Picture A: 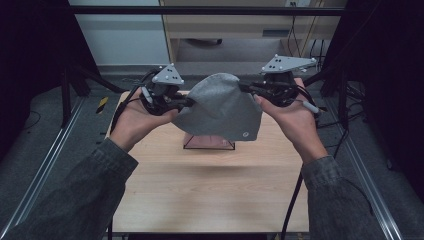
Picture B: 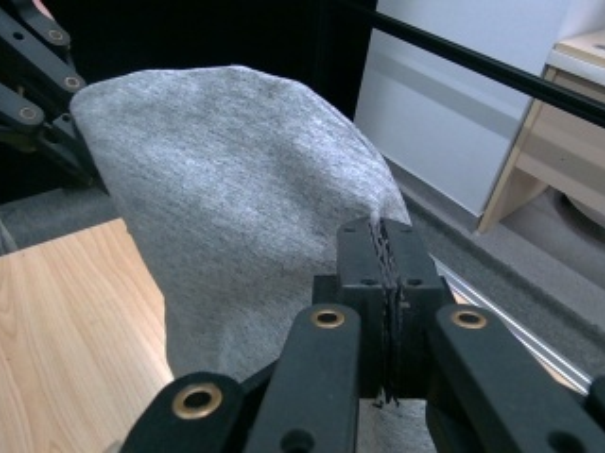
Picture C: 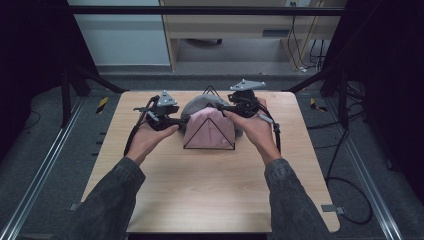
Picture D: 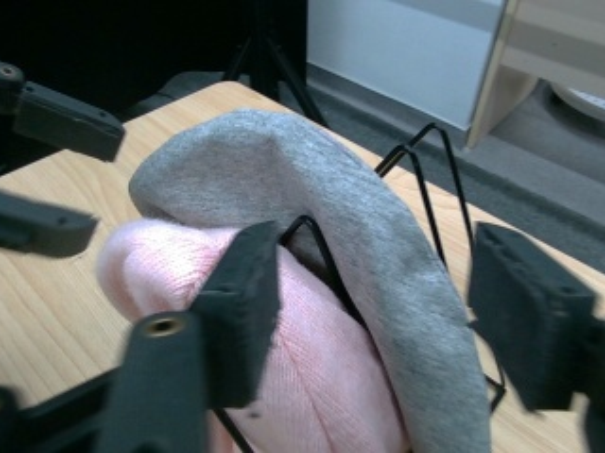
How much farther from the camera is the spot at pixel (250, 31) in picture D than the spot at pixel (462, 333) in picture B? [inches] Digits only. 53.1
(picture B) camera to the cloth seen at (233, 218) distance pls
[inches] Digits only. 4.9
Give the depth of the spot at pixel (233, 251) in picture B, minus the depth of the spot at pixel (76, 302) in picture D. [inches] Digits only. -8.8
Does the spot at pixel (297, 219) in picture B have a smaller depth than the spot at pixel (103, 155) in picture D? Yes
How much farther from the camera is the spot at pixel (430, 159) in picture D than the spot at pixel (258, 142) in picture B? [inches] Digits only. 49.9
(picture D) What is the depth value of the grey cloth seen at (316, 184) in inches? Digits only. 4.6
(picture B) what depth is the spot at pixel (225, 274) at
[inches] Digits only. 5.2
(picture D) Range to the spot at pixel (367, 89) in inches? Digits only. 63.3
